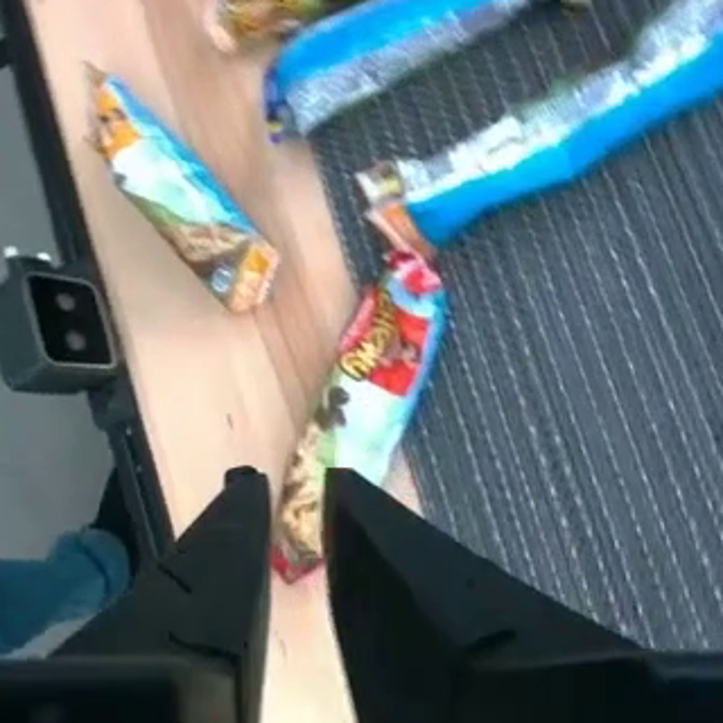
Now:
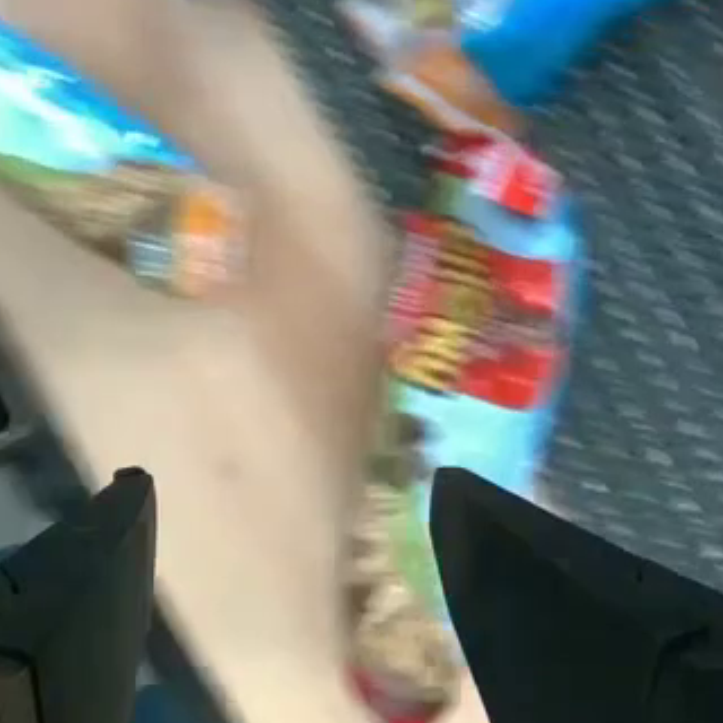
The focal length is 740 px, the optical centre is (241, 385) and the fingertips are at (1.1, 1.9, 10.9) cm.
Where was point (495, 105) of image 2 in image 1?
[422, 242]
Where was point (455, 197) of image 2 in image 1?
[390, 281]
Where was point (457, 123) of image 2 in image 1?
[401, 247]
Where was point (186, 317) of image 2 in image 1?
[228, 321]
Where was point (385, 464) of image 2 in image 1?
[321, 414]
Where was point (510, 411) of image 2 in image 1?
[392, 395]
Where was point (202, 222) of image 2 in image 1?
[256, 264]
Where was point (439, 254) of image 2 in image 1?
[376, 309]
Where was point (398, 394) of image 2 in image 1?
[340, 377]
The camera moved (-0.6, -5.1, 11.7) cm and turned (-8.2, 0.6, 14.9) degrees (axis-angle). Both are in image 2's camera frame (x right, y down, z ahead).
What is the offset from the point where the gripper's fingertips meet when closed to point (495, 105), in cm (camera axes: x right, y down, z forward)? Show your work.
Match in image 1: (422, 242)
Lens distortion: small
With the camera's turn undone = (422, 242) rotated by (8.2, -0.6, -14.9) degrees = (363, 87)
Disparity in x = 363 - 495 = -132 px
Pixels from centre = 363 - 241 = 122 px
Depth = (focal length * move right - pixels from centre * move ahead) / disparity = (740 * (-0.6) - 122 * 11.7) / (-132) = (-444 - 1427.4) / (-132) = -1871.4 / (-132) = 14.2 cm
Right of the camera = (x - centre x) * depth / focal length = (495 - 241) * 14.2 / 740 = 4.9 cm
Down from the camera = (y - centre y) * depth / focal length = (105 - 385) * 14.2 / 740 = -5.4 cm
From the fingertips = (right, down, depth) - fingertips = (4.9, -5.4, 14.2) - (1.1, 1.9, 10.9) = (3.8, -7.3, 3.3) cm
If I closed now, would that point be between the fingertips? no
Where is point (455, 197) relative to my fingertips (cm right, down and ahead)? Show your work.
Match in image 1: (390, 281)
Lens distortion: small
With the camera's turn undone = (390, 281) rotated by (8.2, -0.6, -14.9) degrees = (340, 136)
Disparity in x = 340 - 455 = -115 px
Pixels from centre = 340 - 241 = 99 px
Depth = (focal length * move right - pixels from centre * move ahead) / disparity = (740 * (-0.6) - 99 * 11.7) / (-115) = (-444 - 1158.3) / (-115) = -1602.3 / (-115) = 13.9 cm
Right of the camera = (x - centre x) * depth / focal length = (455 - 241) * 13.9 / 740 = 4.0 cm
Down from the camera = (y - centre y) * depth / focal length = (197 - 385) * 13.9 / 740 = -3.5 cm
From the fingertips = (right, down, depth) - fingertips = (4.0, -3.5, 13.9) - (1.1, 1.9, 10.9) = (2.9, -5.4, 3.0) cm
If I closed now, would that point be between the fingertips? no
